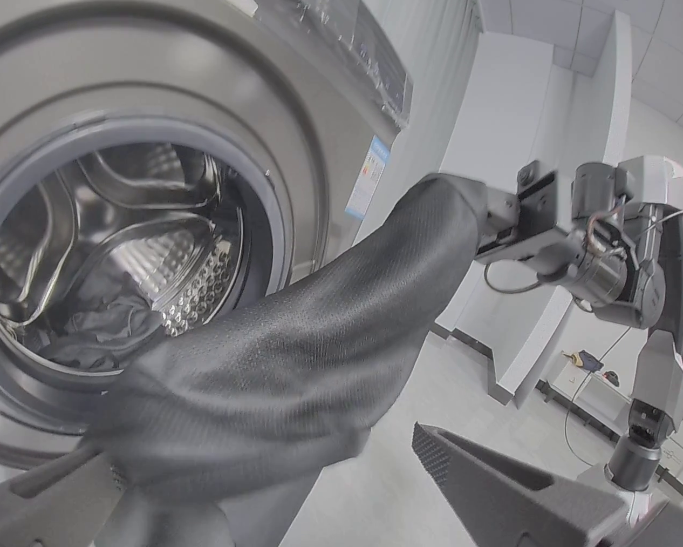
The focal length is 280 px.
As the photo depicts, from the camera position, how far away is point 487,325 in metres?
2.465

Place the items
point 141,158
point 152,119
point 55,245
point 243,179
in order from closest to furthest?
point 152,119 → point 243,179 → point 55,245 → point 141,158

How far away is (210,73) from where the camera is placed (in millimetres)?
165

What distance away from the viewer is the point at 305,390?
4.73 inches

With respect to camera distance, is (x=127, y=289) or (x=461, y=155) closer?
(x=127, y=289)

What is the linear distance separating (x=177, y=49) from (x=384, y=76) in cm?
25.0

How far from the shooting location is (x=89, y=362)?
9.89 inches

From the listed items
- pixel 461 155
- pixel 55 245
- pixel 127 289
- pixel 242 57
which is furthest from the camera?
pixel 461 155

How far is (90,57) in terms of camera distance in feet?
0.316

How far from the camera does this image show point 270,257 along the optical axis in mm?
309

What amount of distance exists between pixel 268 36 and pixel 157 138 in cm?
11.9

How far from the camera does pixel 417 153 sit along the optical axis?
187.4 centimetres

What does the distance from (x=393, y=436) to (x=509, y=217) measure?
930 mm

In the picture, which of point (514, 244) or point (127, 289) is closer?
point (514, 244)

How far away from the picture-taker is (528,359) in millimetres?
1562

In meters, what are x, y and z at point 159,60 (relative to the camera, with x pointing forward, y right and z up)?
(0.132, -0.109, 0.144)

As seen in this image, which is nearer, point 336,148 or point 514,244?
point 514,244

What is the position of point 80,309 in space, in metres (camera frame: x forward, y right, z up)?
(0.371, -0.475, -0.062)

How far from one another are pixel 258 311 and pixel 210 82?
177 millimetres

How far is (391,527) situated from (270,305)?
764mm

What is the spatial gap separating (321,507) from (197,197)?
2.442 feet

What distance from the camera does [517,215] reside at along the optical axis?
0.207 meters

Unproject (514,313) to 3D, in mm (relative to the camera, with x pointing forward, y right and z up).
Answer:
(2224, 1455, -310)
